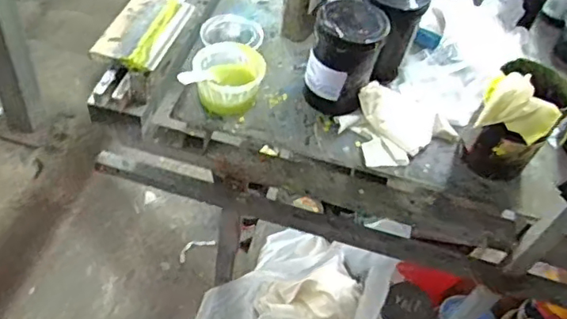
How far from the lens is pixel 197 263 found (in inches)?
66.45

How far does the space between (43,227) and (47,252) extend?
0.280 feet

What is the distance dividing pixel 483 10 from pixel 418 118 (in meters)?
0.38

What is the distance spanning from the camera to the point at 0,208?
1765 millimetres

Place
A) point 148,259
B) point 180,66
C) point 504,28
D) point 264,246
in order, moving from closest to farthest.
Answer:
point 180,66
point 504,28
point 264,246
point 148,259

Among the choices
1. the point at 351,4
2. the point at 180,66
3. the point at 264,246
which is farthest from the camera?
the point at 264,246

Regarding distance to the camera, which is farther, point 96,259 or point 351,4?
point 96,259

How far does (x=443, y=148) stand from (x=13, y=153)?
1527 mm

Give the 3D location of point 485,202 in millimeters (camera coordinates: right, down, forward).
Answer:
(297, 64, 858)

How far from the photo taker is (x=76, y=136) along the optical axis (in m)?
2.04

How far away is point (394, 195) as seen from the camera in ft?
3.00

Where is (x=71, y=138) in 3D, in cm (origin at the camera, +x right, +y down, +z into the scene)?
(-80.5, -7.8, 203.2)

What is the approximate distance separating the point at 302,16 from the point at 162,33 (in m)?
0.27

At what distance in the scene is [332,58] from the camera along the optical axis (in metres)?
0.89

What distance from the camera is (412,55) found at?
1049 mm

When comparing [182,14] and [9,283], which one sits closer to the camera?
[182,14]

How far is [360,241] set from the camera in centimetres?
95.6

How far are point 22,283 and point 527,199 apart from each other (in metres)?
1.38

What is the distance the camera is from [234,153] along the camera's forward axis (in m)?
0.95

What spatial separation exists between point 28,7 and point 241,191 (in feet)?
6.34

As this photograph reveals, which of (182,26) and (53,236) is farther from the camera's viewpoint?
(53,236)

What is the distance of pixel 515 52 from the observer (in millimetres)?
1121

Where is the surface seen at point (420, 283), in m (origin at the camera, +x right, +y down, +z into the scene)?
(0.315, 0.289, 1.322)
